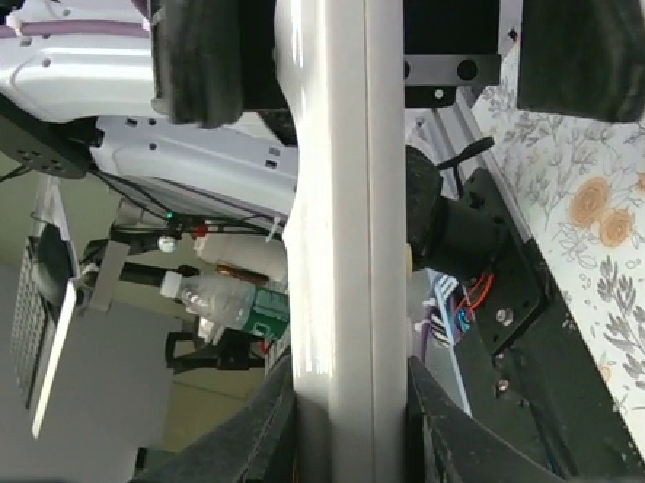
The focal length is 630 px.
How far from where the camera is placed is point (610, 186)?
44.7cm

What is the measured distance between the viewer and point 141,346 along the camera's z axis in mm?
2289

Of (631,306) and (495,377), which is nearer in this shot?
(631,306)

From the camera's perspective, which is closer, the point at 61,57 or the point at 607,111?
the point at 607,111

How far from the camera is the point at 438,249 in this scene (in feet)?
1.710

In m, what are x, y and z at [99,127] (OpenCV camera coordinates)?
(-0.158, -0.081, 0.464)

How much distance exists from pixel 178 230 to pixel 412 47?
74.0 centimetres

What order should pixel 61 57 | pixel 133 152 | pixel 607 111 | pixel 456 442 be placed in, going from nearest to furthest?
1. pixel 456 442
2. pixel 607 111
3. pixel 61 57
4. pixel 133 152

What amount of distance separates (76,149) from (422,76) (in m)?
0.345

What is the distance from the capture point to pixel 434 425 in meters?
0.093

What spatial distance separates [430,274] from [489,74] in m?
0.464

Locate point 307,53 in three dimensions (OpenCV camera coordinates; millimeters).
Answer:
(-2, -29, 98)

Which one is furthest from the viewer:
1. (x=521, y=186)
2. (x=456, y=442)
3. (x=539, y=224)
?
(x=521, y=186)

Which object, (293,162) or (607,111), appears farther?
(293,162)

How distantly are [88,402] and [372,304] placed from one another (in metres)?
2.246

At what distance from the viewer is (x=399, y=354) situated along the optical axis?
0.330ft

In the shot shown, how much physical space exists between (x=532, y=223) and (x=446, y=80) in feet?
1.171

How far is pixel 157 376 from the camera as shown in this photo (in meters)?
2.247

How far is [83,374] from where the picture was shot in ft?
7.144

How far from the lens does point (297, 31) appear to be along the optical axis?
0.102 meters

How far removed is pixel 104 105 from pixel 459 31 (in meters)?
0.273

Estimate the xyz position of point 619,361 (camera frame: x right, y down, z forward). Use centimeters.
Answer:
(18.8, 7.6, 38.3)

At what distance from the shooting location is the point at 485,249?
529 mm
